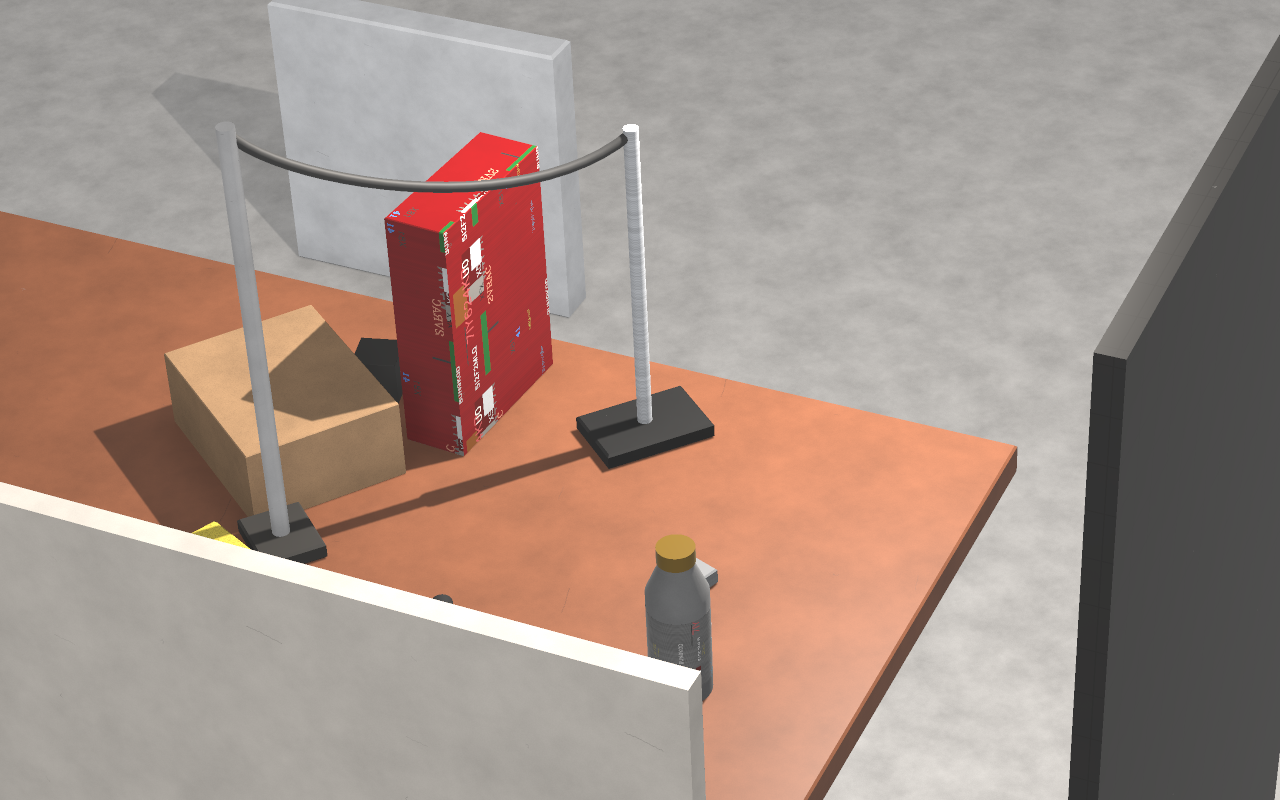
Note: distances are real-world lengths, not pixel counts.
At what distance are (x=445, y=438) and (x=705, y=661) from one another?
39.4cm

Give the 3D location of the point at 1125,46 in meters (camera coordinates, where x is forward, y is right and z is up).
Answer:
(4.806, 0.771, 0.561)

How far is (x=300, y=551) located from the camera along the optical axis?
2.46 meters

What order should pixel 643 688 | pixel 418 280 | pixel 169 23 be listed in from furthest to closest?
pixel 169 23 > pixel 418 280 > pixel 643 688

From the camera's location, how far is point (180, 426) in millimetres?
2628

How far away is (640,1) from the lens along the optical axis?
16.383 feet

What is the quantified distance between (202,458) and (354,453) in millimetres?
153

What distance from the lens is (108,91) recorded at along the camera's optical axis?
15.814 ft

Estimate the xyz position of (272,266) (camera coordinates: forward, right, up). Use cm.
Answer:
(438.2, -53.2, 19.3)

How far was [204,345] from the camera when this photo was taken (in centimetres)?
260.5

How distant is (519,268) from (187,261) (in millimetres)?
420

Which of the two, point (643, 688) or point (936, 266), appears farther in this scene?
point (936, 266)

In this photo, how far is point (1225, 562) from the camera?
7.200 ft

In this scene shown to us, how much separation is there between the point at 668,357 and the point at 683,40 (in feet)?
2.94

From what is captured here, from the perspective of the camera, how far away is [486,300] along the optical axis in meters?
2.55

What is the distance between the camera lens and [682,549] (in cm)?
224.7

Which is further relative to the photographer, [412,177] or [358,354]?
[412,177]
